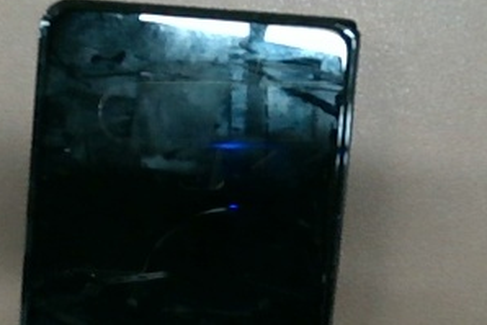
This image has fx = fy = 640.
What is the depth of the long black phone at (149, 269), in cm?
14.4
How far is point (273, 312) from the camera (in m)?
0.140
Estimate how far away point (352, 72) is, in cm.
13.6
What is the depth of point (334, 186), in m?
0.138
